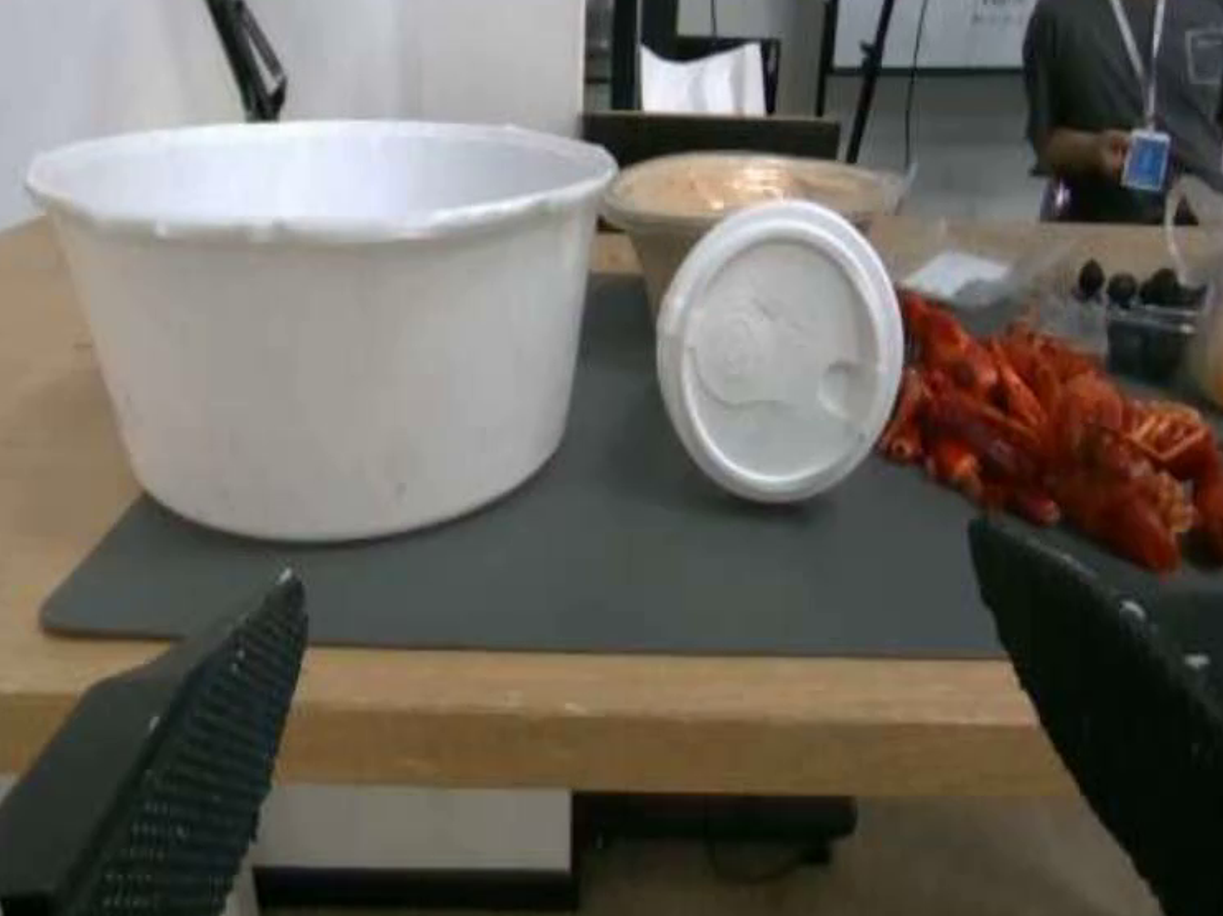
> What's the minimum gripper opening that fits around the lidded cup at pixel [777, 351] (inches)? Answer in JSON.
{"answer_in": 3.6}
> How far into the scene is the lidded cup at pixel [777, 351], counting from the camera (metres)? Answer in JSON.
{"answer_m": 0.301}
